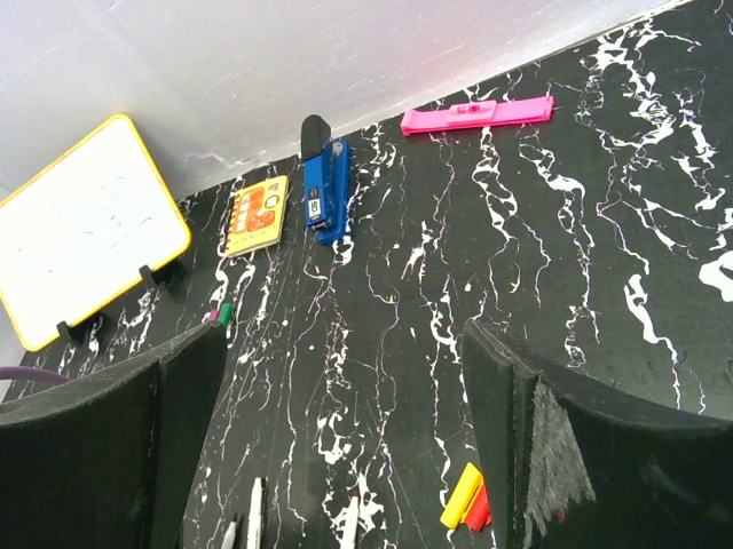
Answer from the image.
To be centred horizontally in the shot, must the red cap at 479,515 move to the right or to the left? -> Left
In the frame, is the yellow cap at 470,485 left or right of the gripper jaws? -> Right
